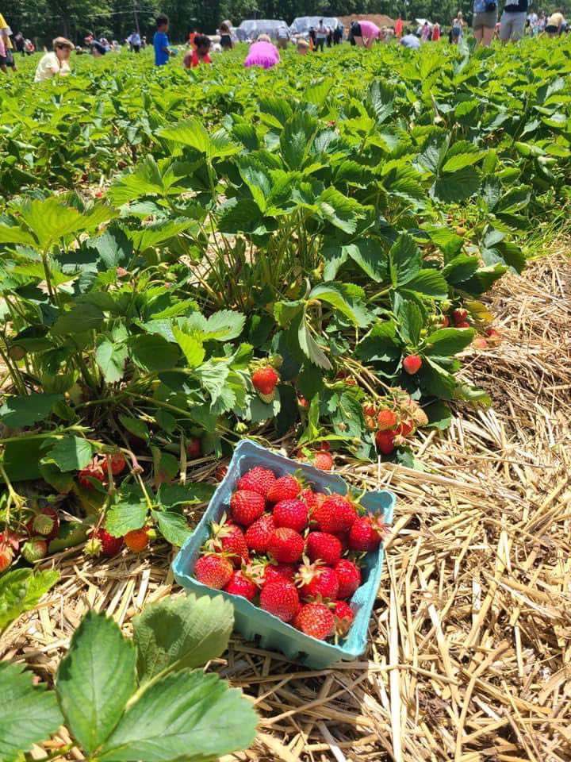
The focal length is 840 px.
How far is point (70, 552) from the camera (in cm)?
67.6
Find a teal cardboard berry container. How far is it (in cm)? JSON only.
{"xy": [257, 615], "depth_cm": 56.2}
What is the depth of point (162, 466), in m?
0.699
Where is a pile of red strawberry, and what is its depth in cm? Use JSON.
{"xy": [291, 552], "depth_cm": 59.8}
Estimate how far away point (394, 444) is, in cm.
77.6
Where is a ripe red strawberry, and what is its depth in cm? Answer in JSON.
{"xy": [229, 543], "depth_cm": 60.8}
